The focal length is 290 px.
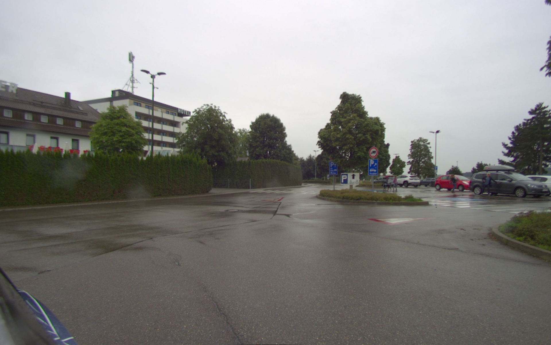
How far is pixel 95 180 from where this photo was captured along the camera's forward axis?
57.9ft

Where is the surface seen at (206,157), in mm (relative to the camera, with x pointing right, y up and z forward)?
(-6642, 1441, 29249)

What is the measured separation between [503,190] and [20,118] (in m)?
48.3

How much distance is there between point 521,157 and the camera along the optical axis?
58.0 m

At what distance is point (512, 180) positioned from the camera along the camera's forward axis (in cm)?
1939

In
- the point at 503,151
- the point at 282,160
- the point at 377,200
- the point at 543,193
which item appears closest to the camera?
the point at 377,200

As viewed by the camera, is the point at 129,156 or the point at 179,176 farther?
the point at 179,176

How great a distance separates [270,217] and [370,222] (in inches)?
139

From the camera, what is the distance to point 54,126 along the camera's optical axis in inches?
1462

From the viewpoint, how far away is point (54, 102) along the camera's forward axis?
133ft

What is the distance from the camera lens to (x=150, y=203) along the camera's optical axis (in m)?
20.1

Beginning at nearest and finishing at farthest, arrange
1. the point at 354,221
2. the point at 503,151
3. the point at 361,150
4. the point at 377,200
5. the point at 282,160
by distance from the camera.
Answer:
the point at 354,221 < the point at 377,200 < the point at 361,150 < the point at 282,160 < the point at 503,151

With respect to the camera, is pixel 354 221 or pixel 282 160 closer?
pixel 354 221

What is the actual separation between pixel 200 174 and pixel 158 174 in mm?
3540

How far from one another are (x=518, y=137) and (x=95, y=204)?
234 feet

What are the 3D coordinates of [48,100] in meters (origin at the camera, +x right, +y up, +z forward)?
(-31.12, 9.62, 40.01)

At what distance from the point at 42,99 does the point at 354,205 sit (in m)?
44.5

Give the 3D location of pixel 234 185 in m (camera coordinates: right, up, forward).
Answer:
(-3.76, -1.39, 29.43)

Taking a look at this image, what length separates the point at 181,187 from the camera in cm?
2183

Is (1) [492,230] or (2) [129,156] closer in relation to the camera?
(1) [492,230]

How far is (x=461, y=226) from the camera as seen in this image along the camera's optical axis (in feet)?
26.1

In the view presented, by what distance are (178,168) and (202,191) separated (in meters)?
2.74

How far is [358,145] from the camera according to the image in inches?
750
